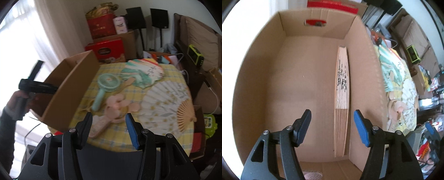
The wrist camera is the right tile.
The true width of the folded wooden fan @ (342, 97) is 0.033 m.
